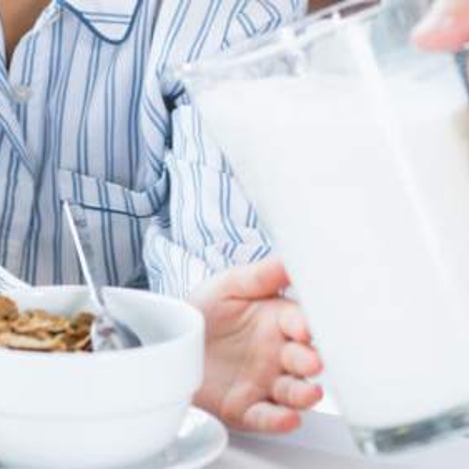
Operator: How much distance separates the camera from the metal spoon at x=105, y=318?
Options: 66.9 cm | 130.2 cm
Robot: 130.2 cm
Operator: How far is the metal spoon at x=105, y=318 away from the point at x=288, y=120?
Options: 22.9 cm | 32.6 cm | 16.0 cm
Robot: 22.9 cm
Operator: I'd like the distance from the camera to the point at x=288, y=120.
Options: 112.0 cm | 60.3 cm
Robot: 112.0 cm
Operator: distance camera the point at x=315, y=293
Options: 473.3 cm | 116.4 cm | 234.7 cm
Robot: 116.4 cm
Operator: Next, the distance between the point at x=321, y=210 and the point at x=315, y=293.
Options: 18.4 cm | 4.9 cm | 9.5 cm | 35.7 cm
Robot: 4.9 cm
